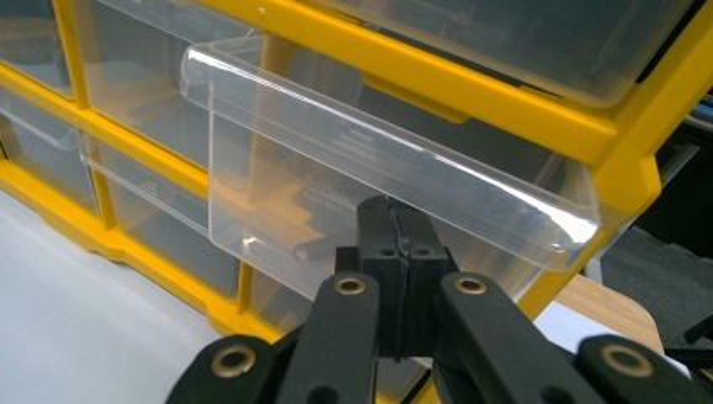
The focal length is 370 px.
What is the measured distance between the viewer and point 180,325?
0.25 m

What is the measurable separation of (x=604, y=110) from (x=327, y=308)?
0.320 feet

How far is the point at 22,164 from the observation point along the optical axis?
0.28 metres

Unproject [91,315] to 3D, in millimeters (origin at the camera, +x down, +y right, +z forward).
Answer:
(75, -174, 239)

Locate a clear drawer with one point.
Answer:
(379, 177)

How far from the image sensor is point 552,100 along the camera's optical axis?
4.42 inches

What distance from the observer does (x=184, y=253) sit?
0.786 feet

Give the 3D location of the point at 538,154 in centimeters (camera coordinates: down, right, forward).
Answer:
(-1.5, 5.8, 11.5)

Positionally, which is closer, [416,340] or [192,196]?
[416,340]

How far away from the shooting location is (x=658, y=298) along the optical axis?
132.0 centimetres

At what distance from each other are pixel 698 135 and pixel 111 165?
1.13m

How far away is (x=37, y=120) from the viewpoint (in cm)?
22.5

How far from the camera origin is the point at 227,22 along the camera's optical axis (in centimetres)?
13.7

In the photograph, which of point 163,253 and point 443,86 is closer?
point 443,86

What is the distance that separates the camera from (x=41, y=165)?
27.1 centimetres

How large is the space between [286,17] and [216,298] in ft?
0.61

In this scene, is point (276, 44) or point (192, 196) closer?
point (276, 44)

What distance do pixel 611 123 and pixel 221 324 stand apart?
23.1cm
